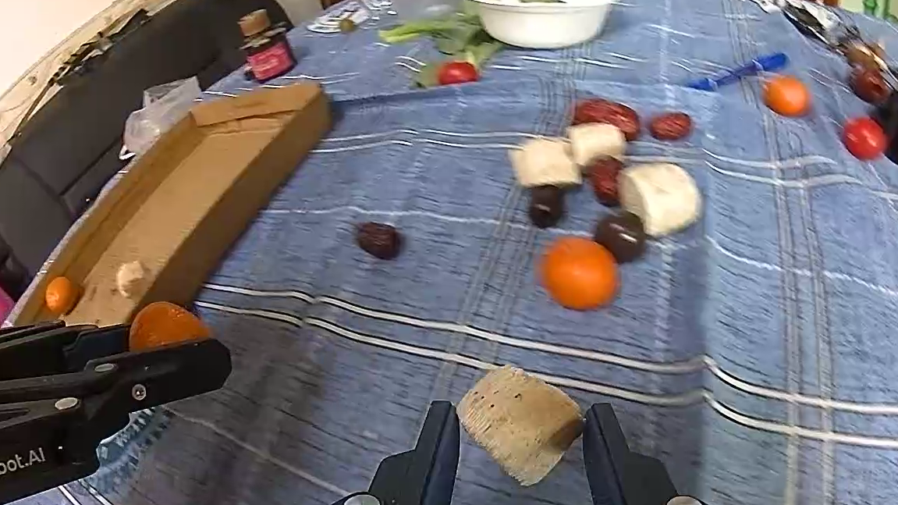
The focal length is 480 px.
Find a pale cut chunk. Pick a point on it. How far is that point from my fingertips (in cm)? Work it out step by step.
Where the fingertips would meet: pixel (519, 422), depth: about 12.9 cm
Pale cut chunk: pixel (520, 424), depth: about 11.4 cm
Forward = object depth - fingertip depth = 11.4 - 12.9 = -1.5 cm
Right of the fingertips: about 0.0 cm
Down from the fingertips: about -0.4 cm
Distance = sqrt(forward^2 + right^2 + down^2) = sqrt((-1.5)^2 + 0.0^2 + (-0.4)^2) = 1.6 cm
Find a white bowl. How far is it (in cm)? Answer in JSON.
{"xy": [540, 6], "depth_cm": 34.4}
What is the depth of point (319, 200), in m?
0.303
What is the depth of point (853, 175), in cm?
24.0
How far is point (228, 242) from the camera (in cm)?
28.3
